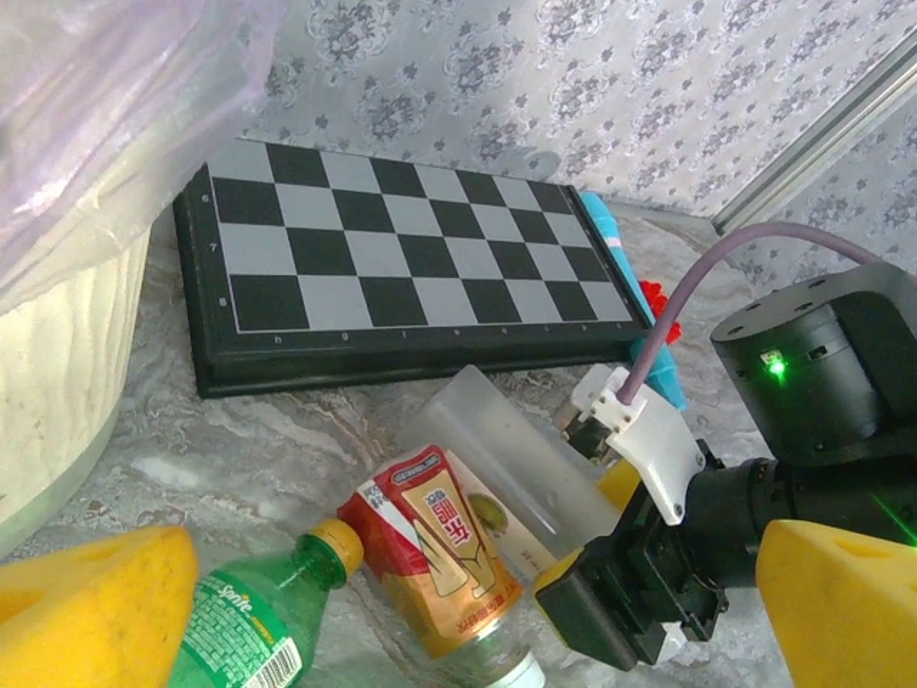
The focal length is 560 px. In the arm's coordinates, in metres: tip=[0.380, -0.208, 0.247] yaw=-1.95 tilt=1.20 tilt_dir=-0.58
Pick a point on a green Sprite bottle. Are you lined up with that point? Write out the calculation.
Green Sprite bottle: pixel (245, 637)
Where the gripper would land if lowered vertically: below the picture
Offset right in the picture: about -0.014 m
Offset up in the picture: about 0.018 m
Picture right, in the arm's axes = (cos(yaw), sin(yaw)) = (cos(-1.95), sin(-1.95)) = (-0.370, -0.929)
Picture up, in the arm's axes = (-sin(yaw), cos(yaw)) = (0.929, -0.370)
Move = offset right * picture right + offset up * picture up = -0.014 * (-0.370, -0.929) + 0.018 * (0.929, -0.370) = (0.022, 0.006) m
Target = tip + move = (0.380, -0.208) + (0.022, 0.006) = (0.402, -0.202) m
Length of the move = sqrt(0.022^2 + 0.006^2) = 0.023 m
Lined up (within 0.02 m)? 0.023 >= 0.02, so no
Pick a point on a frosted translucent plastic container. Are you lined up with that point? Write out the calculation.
Frosted translucent plastic container: pixel (516, 446)
Where the gripper would land if lowered vertically: below the picture
Offset right in the picture: about 0.111 m
Offset up in the picture: about 0.134 m
Picture right, in the arm's axes = (cos(yaw), sin(yaw)) = (cos(-1.95), sin(-1.95)) = (-0.370, -0.929)
Picture up, in the arm's axes = (-sin(yaw), cos(yaw)) = (0.929, -0.370)
Move = offset right * picture right + offset up * picture up = 0.111 * (-0.370, -0.929) + 0.134 * (0.929, -0.370) = (0.083, -0.153) m
Target = tip + move = (0.380, -0.208) + (0.083, -0.153) = (0.463, -0.361) m
Length of the move = sqrt(0.083^2 + (-0.153)^2) = 0.174 m
Lined up (within 0.02 m)? 0.174 >= 0.02, so no
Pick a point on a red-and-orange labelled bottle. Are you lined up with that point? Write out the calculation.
Red-and-orange labelled bottle: pixel (437, 551)
Where the gripper would land if lowered vertically: below the picture
Offset right in the picture: about 0.065 m
Offset up in the picture: about 0.066 m
Picture right, in the arm's axes = (cos(yaw), sin(yaw)) = (cos(-1.95), sin(-1.95)) = (-0.370, -0.929)
Picture up, in the arm's axes = (-sin(yaw), cos(yaw)) = (0.929, -0.370)
Move = offset right * picture right + offset up * picture up = 0.065 * (-0.370, -0.929) + 0.066 * (0.929, -0.370) = (0.037, -0.085) m
Target = tip + move = (0.380, -0.208) + (0.037, -0.085) = (0.417, -0.293) m
Length of the move = sqrt(0.037^2 + (-0.085)^2) = 0.093 m
Lined up (within 0.02 m)? 0.093 >= 0.02, so no
